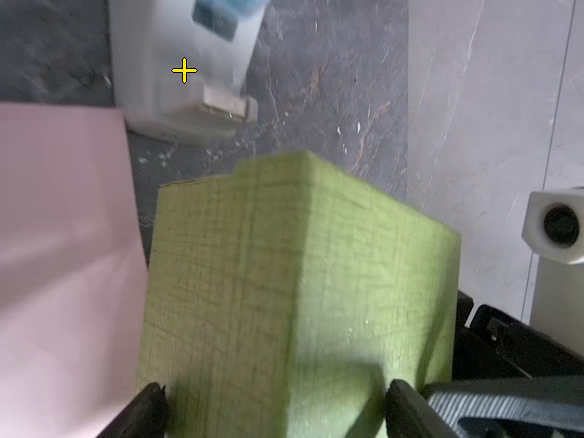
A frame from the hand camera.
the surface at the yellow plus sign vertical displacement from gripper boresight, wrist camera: 8.8 centimetres up
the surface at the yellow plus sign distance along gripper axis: 7.5 centimetres
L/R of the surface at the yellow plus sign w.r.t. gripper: left
